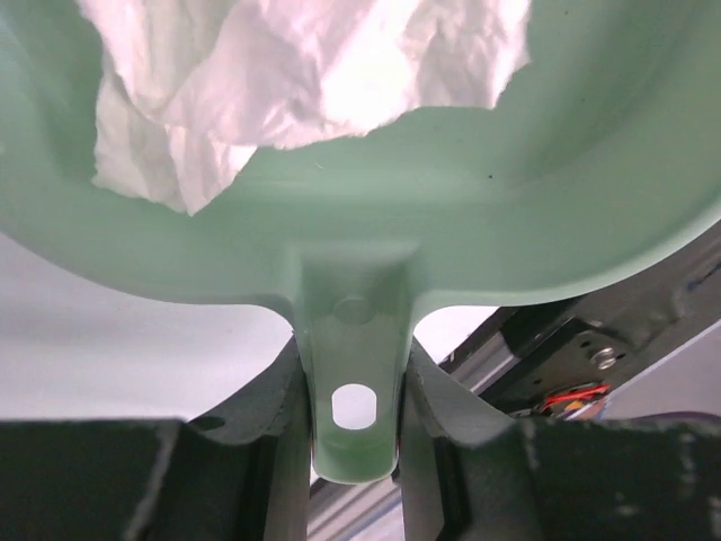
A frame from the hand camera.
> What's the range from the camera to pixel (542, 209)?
10.2 cm
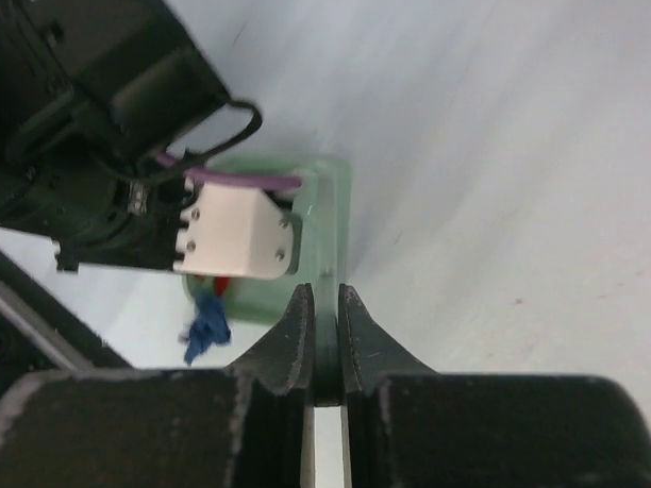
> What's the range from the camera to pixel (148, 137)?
18.7 cm
